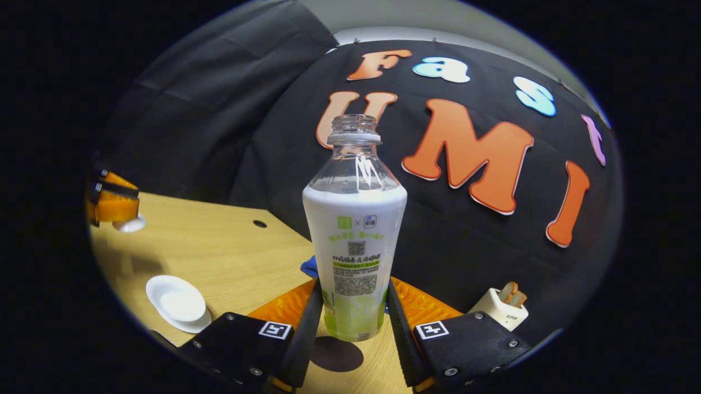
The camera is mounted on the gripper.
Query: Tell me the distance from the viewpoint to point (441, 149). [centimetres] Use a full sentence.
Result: Point (441, 149) appears at a camera distance of 31.5 centimetres.
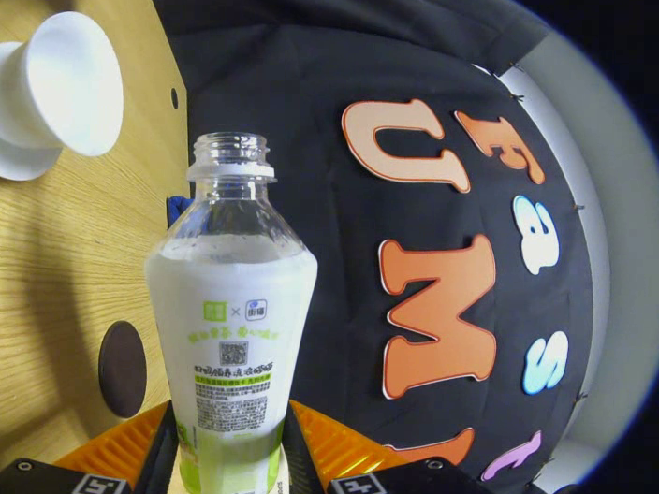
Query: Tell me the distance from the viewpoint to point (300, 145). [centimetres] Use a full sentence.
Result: Point (300, 145) appears at a camera distance of 44.0 centimetres.
